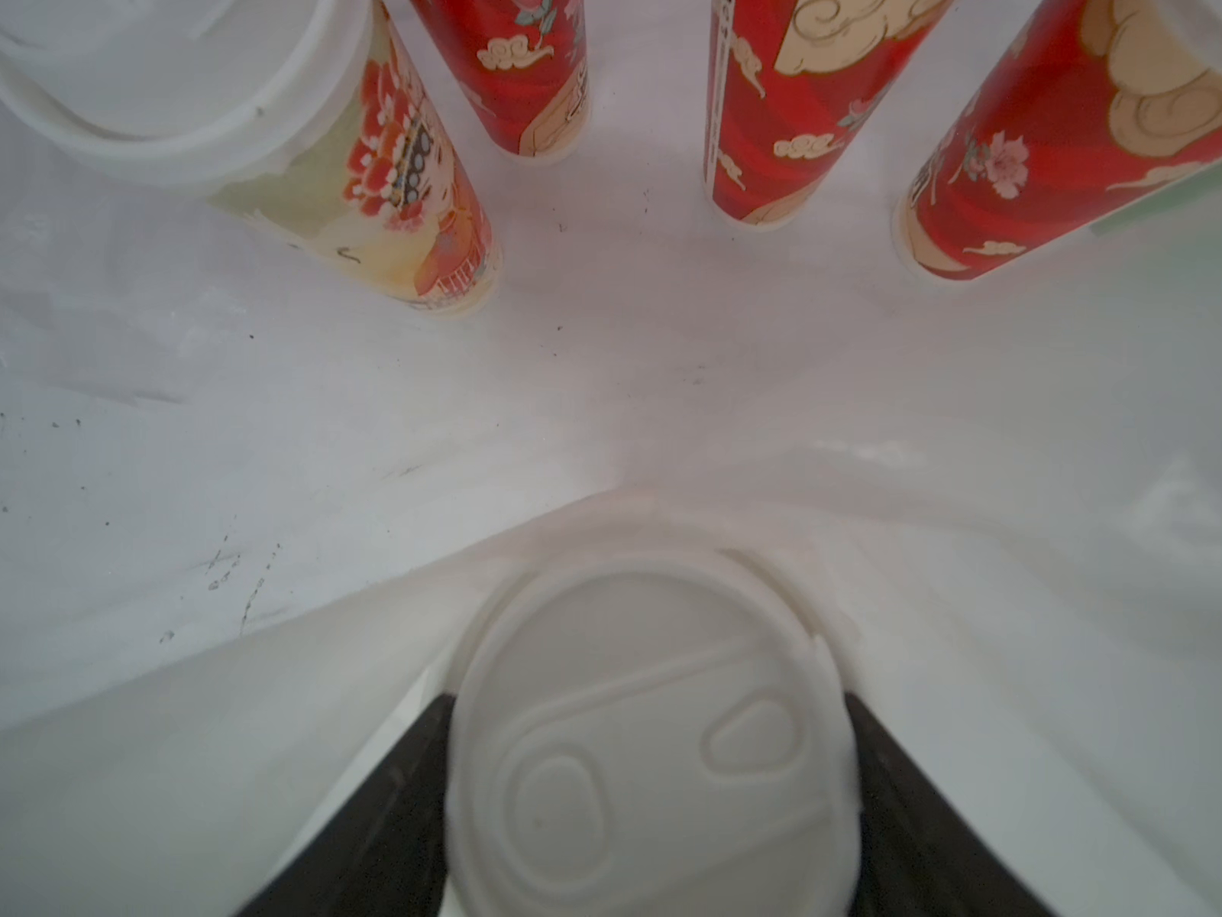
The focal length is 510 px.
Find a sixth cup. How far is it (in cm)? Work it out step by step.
Position in the image: (639, 793)
Edge pixels: (450, 726), (851, 726)
Size in the image = 851 − 450 = 401 px
Actual size ≈ 6.1 cm
Depth = focal length × actual size / size in the image = 510 × 6.1 / 401 = 7.8 cm
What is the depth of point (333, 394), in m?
0.275
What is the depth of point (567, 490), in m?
0.269
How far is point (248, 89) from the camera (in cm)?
10.7
